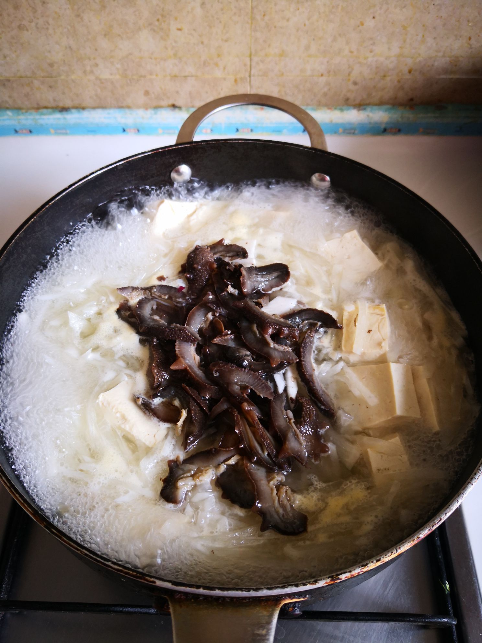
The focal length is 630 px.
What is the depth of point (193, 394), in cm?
38.3
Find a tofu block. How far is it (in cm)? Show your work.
Location: (381, 394)
Edges: (351, 391), (416, 398)
Apparent size = sqrt((416 - 351)**2 + (398 - 391)**2) = 65 px
Real size ~ 4.1 cm
Depth = focal length * real size / apparent size = 630 * 4.1 / 65 = 39.7 cm
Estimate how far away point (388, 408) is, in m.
0.390
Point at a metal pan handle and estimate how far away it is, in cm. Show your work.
Location: (252, 100)
Edges: (192, 113), (317, 122)
Apparent size = sqrt((317 - 192)**2 + (122 - 113)**2) = 125 px
Real size ~ 9.1 cm
Depth = focal length * real size / apparent size = 630 * 9.1 / 125 = 45.9 cm
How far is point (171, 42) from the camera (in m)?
0.520
